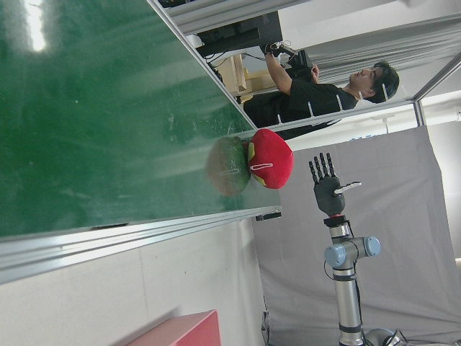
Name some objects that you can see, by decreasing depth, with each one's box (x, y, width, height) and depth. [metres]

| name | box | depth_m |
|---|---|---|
| black monitor | [197, 12, 85, 45] | 1.325 |
| pink box | [128, 310, 93, 36] | 0.718 |

